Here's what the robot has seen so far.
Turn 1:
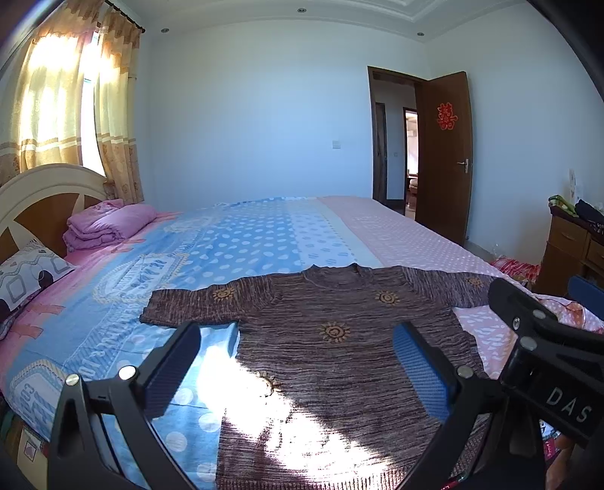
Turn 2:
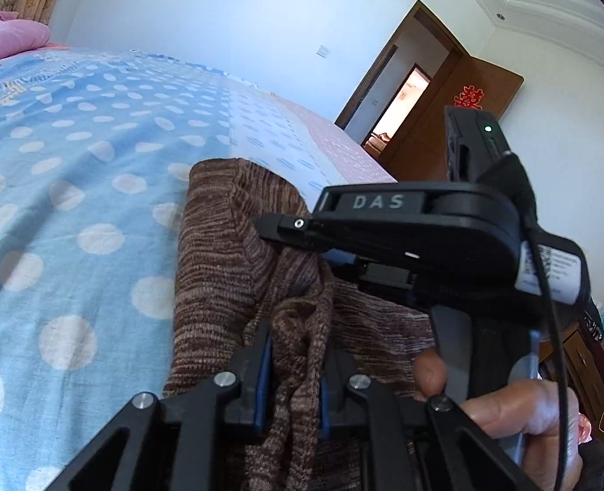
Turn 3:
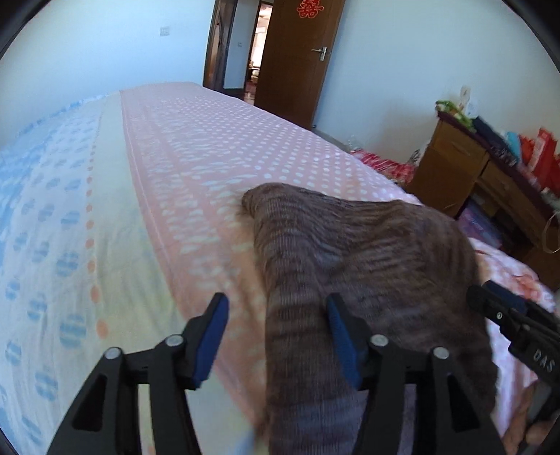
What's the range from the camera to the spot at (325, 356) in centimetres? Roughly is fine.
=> 9 cm.
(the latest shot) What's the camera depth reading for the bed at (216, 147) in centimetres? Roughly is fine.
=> 34 cm.
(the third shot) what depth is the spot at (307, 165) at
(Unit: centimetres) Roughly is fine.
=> 34 cm.
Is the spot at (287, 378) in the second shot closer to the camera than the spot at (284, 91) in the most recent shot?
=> Yes.
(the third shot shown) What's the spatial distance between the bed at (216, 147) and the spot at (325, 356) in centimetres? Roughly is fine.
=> 34 cm.
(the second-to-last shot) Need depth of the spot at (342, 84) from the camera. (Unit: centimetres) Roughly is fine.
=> 198 cm.
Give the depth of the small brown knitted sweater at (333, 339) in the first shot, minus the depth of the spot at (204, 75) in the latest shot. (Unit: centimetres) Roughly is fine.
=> -136 cm.
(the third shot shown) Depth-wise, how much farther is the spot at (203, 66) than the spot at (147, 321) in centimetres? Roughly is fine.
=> 152 cm.
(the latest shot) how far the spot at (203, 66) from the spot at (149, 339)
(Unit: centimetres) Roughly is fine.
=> 234 cm.
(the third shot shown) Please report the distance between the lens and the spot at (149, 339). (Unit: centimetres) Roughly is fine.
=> 11 cm.
